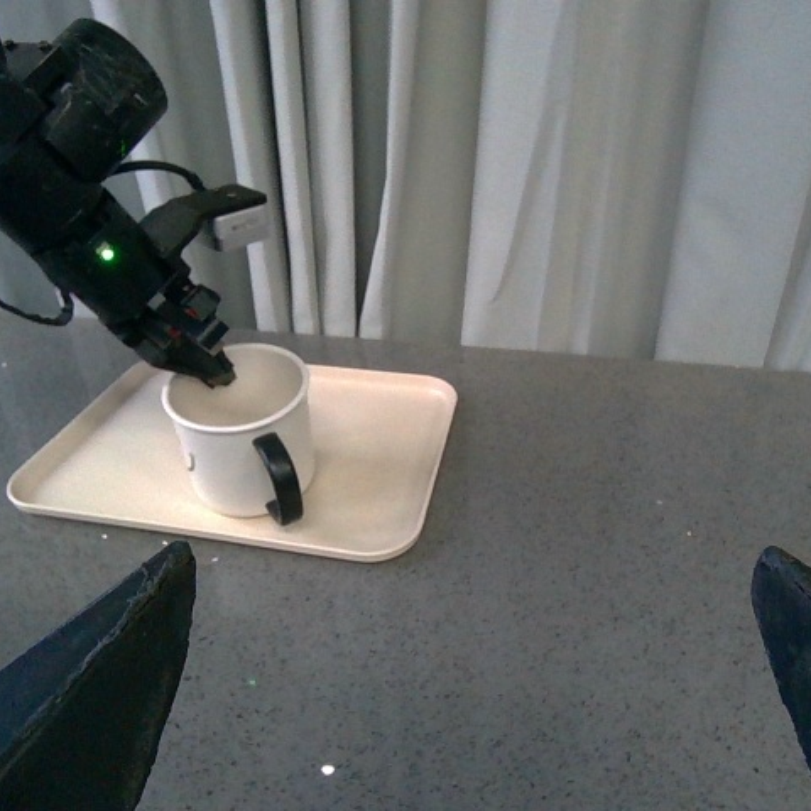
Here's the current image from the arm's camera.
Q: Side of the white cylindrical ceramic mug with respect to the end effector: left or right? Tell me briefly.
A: Left, judging by the image.
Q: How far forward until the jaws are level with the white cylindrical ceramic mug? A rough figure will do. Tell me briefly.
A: 28 cm in the pointing direction.
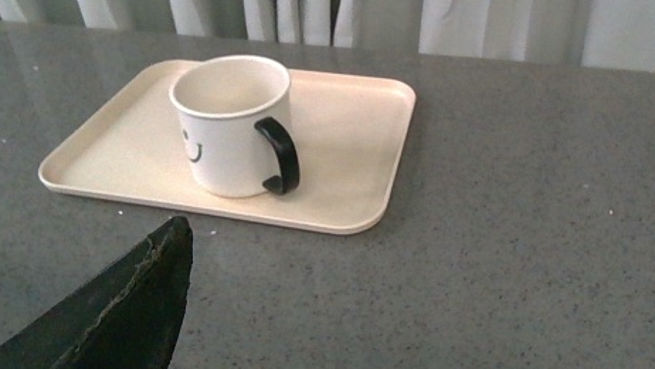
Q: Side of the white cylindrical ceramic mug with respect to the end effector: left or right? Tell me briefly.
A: Left, judging by the image.
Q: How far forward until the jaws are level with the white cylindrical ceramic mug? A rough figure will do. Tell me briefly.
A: 36 cm in the pointing direction.
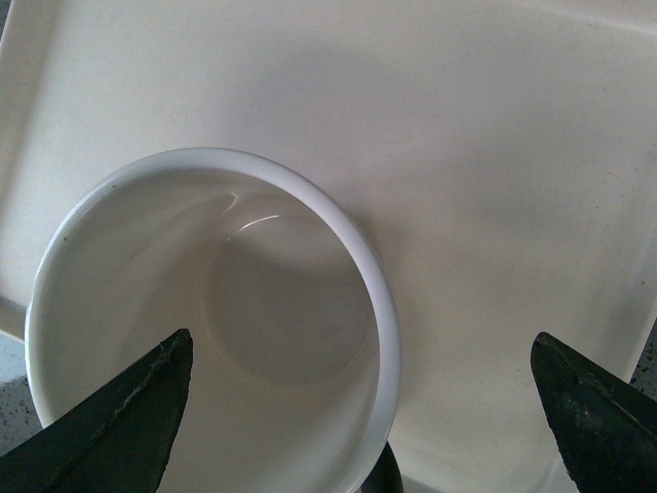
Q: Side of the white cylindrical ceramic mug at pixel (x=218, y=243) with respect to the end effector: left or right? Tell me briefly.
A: Left, judging by the image.
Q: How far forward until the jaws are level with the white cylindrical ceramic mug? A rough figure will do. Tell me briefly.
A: 8 cm in the pointing direction.
